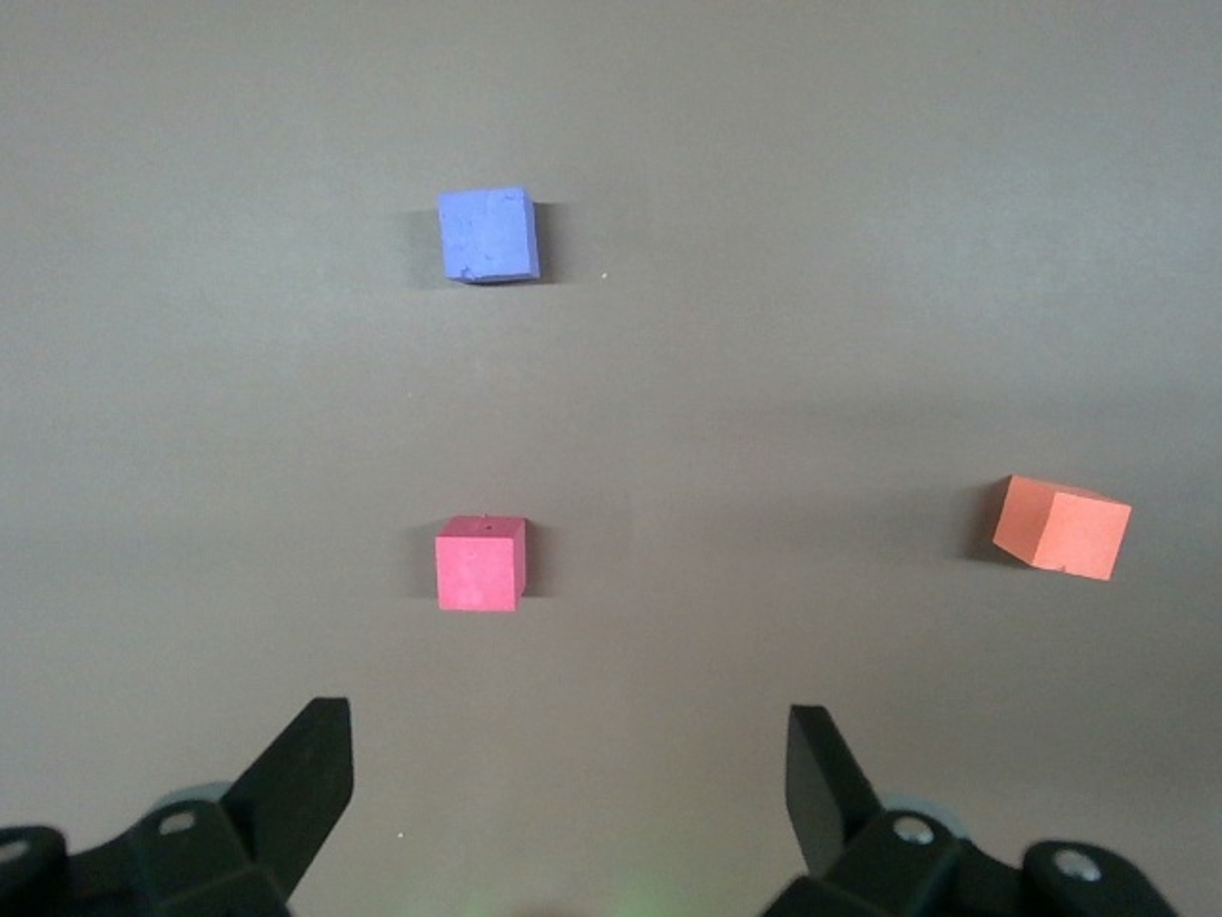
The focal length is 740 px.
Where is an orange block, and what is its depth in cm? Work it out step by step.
Location: (1054, 526)
Opposite edges: (1049, 568), (1072, 488)
Span in pixels = √((1072 − 1049)² + (568 − 488)²) = 83 px
Actual span ≈ 6.3 cm
Distance = focal length × actual span / span in pixels = 740 × 6.3 / 83 = 56.2 cm
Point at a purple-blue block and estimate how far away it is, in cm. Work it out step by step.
Location: (489, 247)
Opposite edges: (441, 240), (536, 231)
Span in pixels = √((536 − 441)² + (240 − 231)²) = 95 px
Actual span ≈ 6.7 cm
Distance = focal length × actual span / span in pixels = 740 × 6.7 / 95 = 52.2 cm
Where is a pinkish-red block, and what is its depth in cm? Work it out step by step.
Location: (482, 549)
Opposite edges: (436, 563), (524, 563)
Span in pixels = 524 − 436 = 88 px
Actual span ≈ 6.7 cm
Distance = focal length × actual span / span in pixels = 740 × 6.7 / 88 = 56.3 cm
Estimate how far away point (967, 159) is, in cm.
55.9
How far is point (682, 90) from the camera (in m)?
0.553
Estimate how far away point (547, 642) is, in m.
0.638
